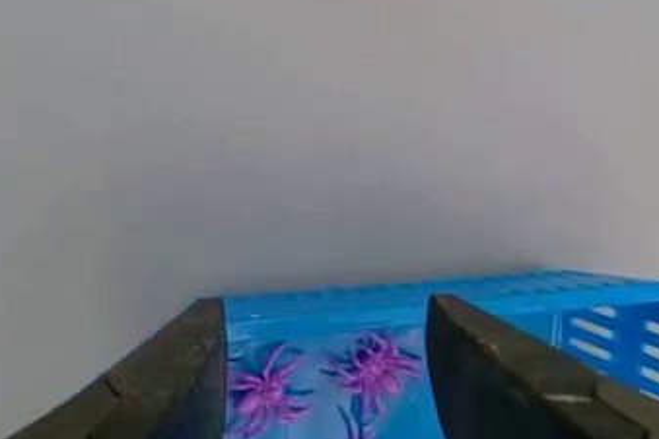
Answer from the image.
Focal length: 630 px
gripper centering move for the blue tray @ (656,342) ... right 10.2 centimetres, down 3.8 centimetres
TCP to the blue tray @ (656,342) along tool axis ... 6.1 centimetres
